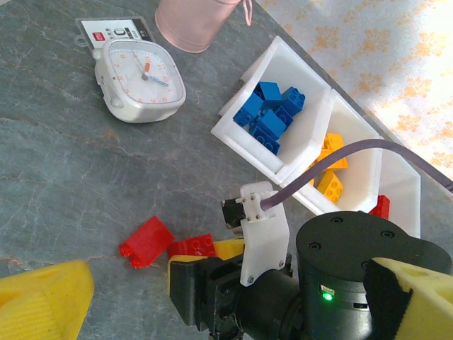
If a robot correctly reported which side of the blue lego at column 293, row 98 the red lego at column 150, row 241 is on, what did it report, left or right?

left

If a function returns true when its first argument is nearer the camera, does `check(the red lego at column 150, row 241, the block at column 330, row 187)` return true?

yes

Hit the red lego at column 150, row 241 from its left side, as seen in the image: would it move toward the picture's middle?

yes

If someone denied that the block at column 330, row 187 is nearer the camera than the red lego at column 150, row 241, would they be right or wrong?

right

